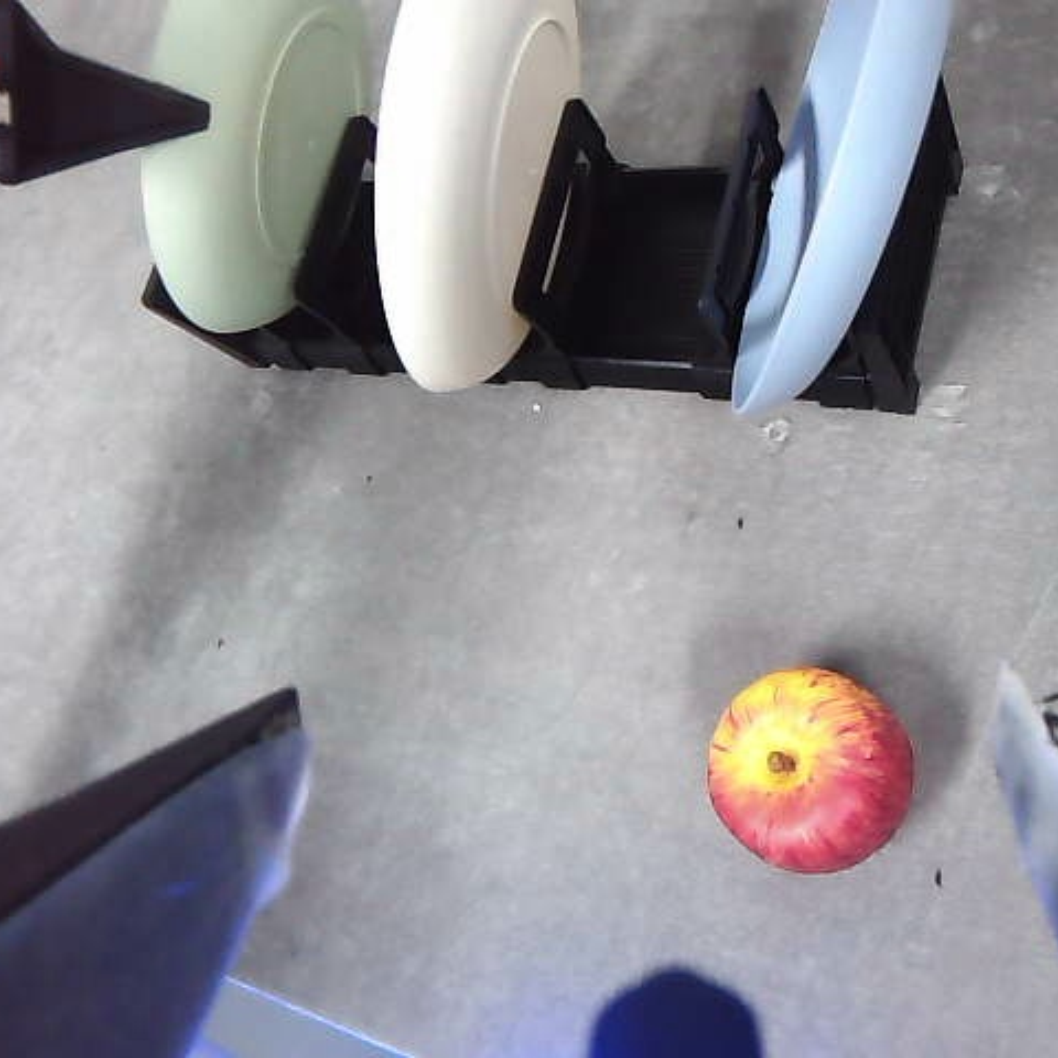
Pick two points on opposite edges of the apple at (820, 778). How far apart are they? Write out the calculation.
Actual span ≈ 7.1 cm
Endpoints: (724, 714), (898, 830)
Apparent span = √((898 - 724)² + (830 - 714)²) = 209 px
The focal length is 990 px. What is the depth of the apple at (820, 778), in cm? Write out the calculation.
Distance from the camera = focal length · actual span / apparent span = 990 · 7.1 / 209 = 33.6 cm
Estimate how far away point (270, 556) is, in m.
0.55
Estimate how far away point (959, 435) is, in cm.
41.6
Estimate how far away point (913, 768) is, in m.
0.35
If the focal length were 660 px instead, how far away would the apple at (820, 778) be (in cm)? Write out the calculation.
Distance from the camera = focal length · actual span / apparent span = 660 · 7.1 / 209 = 22.4 cm
